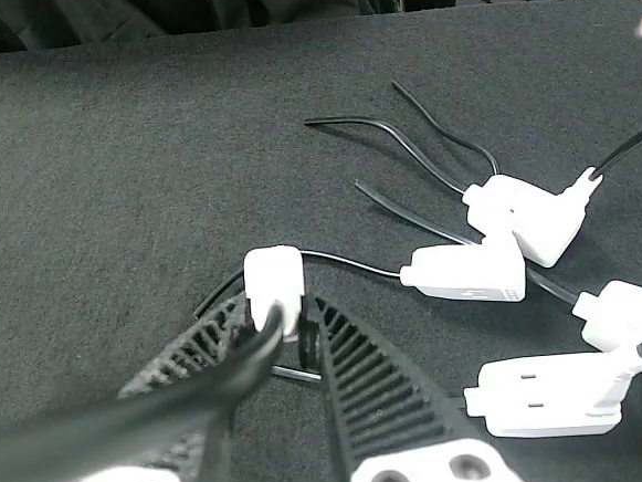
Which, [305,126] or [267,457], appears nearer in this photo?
[267,457]

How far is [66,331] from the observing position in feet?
0.982

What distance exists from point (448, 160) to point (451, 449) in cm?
23.6

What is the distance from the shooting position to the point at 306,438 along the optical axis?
0.234 metres

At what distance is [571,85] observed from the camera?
30.3cm

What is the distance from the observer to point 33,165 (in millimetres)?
387

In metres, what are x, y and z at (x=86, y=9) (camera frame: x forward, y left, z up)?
(0.411, 0.192, 0.190)

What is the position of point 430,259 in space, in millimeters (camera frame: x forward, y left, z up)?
(250, -54, -9)

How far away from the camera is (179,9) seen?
0.412 m

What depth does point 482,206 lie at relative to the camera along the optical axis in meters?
0.252

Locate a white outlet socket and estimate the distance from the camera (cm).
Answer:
(546, 397), 20.0 cm

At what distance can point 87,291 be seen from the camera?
31.1 cm

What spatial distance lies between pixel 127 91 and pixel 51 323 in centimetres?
19.7

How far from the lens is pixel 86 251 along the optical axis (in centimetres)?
32.8

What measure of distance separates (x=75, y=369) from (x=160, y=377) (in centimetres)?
21.7

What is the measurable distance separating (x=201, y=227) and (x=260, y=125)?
0.086 m

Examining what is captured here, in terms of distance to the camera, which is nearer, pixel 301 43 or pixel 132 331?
pixel 132 331
